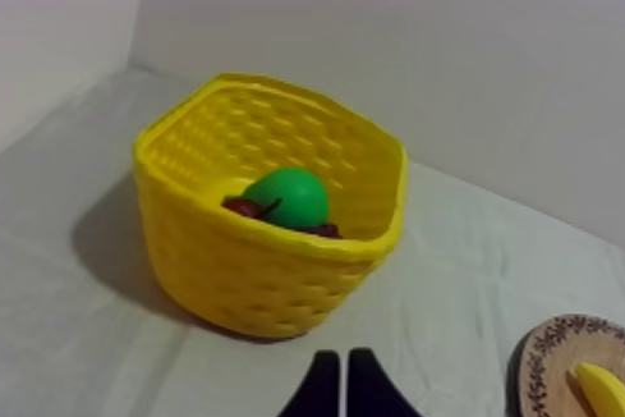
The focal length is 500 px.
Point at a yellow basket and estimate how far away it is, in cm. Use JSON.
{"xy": [248, 275], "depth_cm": 31.9}
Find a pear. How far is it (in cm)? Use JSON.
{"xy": [292, 198], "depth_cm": 42.2}
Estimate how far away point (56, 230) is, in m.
0.40
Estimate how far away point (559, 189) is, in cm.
70.4
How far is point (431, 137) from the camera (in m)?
0.71
